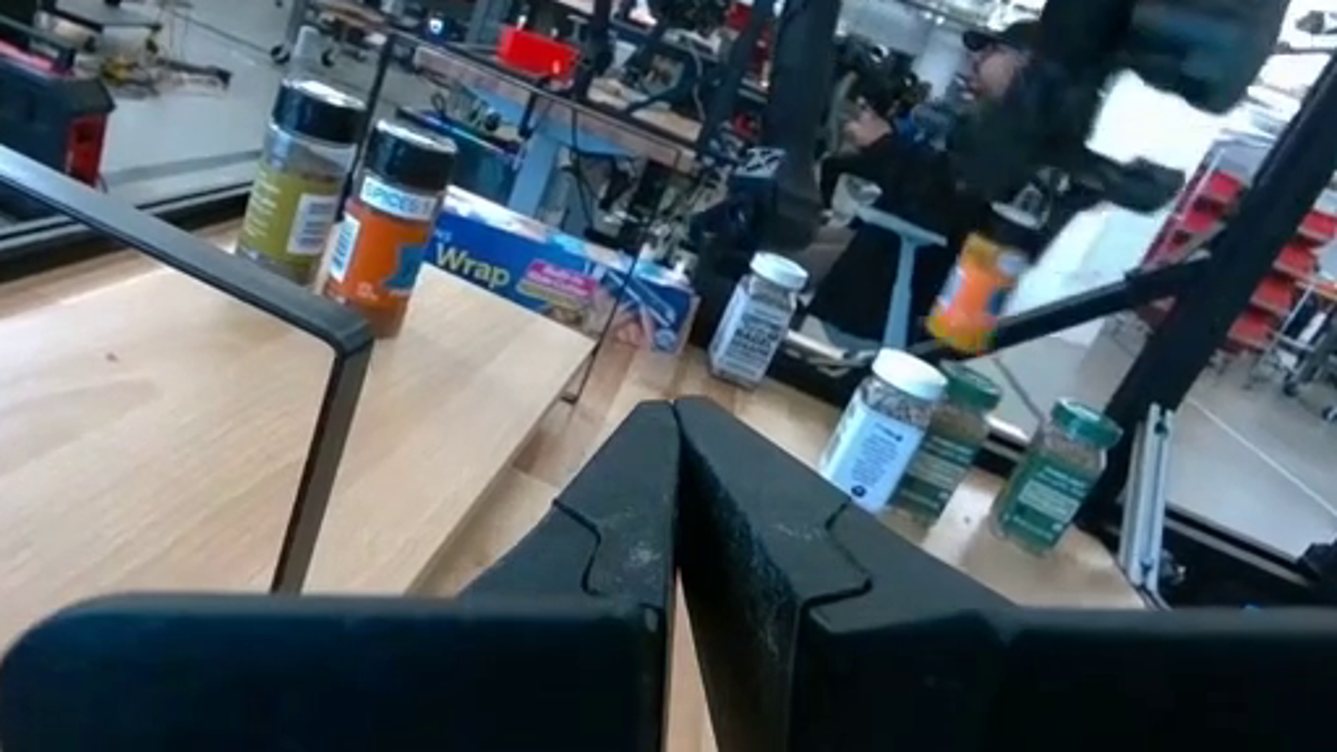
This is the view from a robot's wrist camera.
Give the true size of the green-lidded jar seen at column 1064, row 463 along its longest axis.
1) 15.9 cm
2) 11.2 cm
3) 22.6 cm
2
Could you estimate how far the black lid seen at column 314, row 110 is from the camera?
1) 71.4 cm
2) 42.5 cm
2
